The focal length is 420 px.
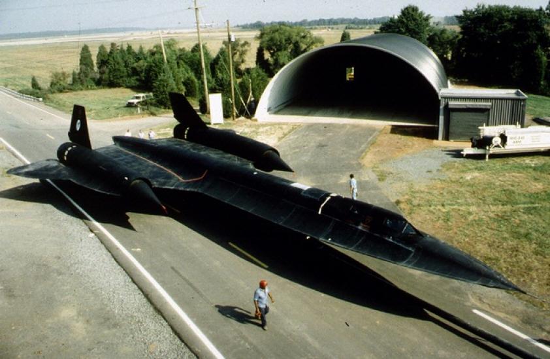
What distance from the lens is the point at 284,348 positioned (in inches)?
434

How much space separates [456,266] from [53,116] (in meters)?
46.9

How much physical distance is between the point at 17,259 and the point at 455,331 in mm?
15447

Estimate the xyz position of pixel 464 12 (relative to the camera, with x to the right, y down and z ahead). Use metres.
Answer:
(30.39, -26.73, 67.75)

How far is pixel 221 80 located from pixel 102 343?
42006 millimetres

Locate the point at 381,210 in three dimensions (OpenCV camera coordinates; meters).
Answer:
(3.44, 1.01, 13.72)

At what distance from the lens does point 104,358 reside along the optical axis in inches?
428

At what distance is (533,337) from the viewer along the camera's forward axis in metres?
11.3

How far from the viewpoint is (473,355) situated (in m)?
10.6

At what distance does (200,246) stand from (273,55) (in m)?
67.6

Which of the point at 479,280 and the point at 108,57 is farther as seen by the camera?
the point at 108,57

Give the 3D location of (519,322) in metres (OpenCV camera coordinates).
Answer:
(6.93, 4.06, 11.98)

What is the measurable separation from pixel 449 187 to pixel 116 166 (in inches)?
661

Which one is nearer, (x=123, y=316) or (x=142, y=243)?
(x=123, y=316)

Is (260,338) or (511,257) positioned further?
(511,257)

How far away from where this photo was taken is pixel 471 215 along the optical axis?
18.9 meters

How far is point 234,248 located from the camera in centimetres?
1662

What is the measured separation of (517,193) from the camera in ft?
68.9

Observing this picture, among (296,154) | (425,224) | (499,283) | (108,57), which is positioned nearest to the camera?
(499,283)

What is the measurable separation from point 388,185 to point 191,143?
1159 centimetres

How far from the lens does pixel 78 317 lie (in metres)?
12.5

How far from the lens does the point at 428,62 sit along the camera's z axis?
3947 cm

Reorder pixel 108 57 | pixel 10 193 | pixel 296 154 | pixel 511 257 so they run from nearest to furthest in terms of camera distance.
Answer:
pixel 511 257
pixel 10 193
pixel 296 154
pixel 108 57
